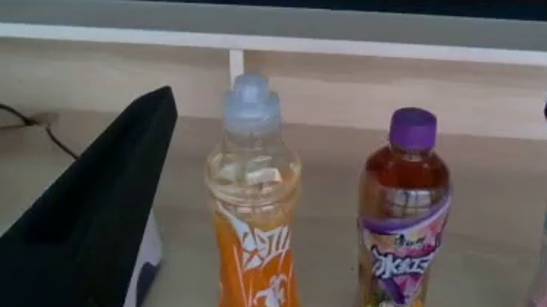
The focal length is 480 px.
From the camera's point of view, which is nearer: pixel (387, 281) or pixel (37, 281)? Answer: Pixel (37, 281).
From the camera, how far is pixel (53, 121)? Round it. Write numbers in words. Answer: Seventy-seven centimetres.
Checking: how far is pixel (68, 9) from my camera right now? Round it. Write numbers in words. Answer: Sixty-seven centimetres.
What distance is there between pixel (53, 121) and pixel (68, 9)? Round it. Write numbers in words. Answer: Eighteen centimetres.
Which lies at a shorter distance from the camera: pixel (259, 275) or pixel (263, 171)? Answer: Pixel (263, 171).
